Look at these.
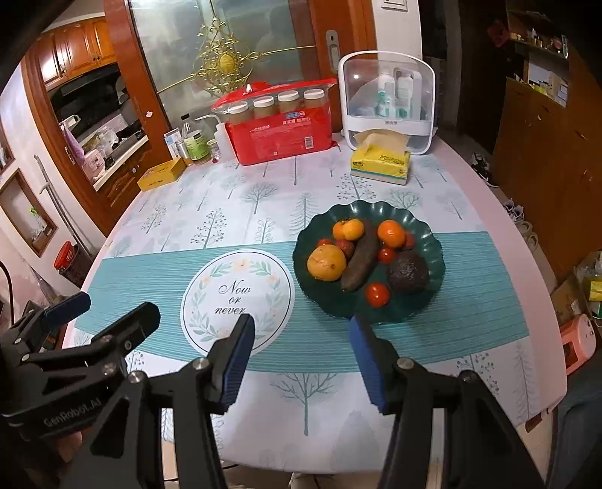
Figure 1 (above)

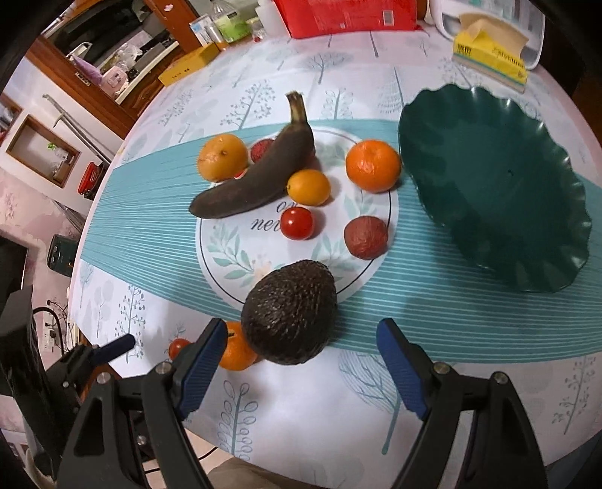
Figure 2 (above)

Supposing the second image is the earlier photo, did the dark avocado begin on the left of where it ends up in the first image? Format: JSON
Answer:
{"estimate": "yes"}
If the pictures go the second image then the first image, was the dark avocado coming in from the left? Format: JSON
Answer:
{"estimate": "yes"}
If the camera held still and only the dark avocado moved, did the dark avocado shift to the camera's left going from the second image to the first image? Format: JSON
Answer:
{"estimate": "no"}
